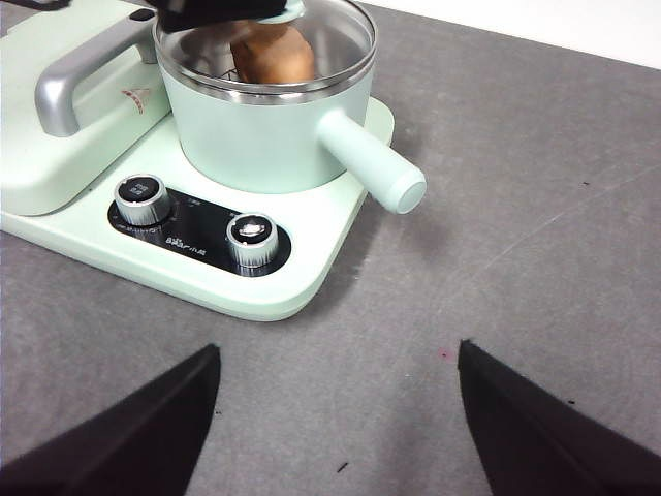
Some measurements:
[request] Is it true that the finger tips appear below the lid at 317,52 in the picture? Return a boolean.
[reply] True
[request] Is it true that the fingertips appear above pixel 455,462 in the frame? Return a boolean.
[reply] True
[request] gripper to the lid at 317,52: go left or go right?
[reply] left
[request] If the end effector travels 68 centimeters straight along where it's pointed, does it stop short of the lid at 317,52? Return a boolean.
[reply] False
